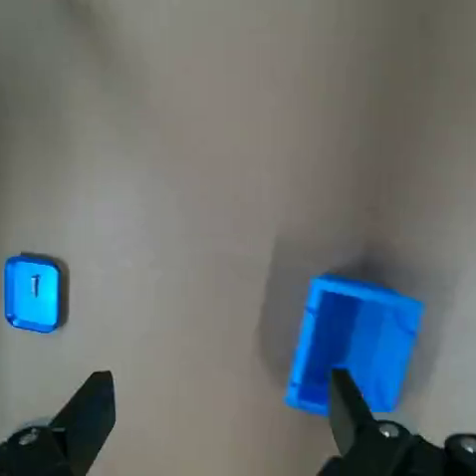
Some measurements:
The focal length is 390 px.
Prompt: Determine the axial distance between the fingertips and the small blue parts tray at pixel (359, 326). In cm, please. Use a full sentence.
Response: Counting only the direction the gripper points, the small blue parts tray at pixel (359, 326) is ahead of the jaw tips by 31.3 centimetres.

Prompt: Lateral shift needed to align the end effector with the small blue parts tray at pixel (359, 326) in cm? Use a full sentence.
Response: The horizontal offset in the image from the tool tip to the small blue parts tray at pixel (359, 326) is 14.9 centimetres to the right.

Prompt: By how much, and which way, is the silver screw at pixel (470, 443) off to the side of the gripper in cm? Use a full sentence.
Response: The side offset from the fingertips to the silver screw at pixel (470, 443) works out to 6.2 centimetres to the right.

